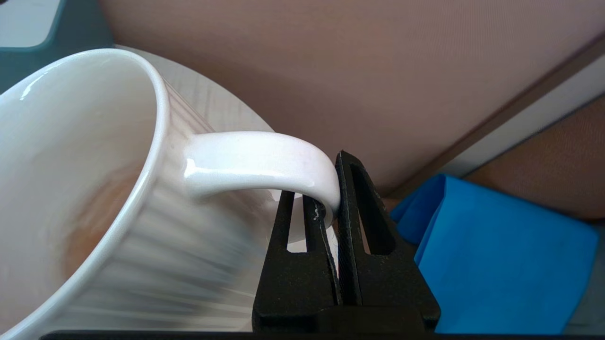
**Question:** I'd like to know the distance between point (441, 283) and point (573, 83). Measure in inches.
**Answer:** 11.9 inches.

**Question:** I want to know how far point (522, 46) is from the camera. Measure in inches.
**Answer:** 11.7 inches.

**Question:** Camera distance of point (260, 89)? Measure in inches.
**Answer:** 15.5 inches.

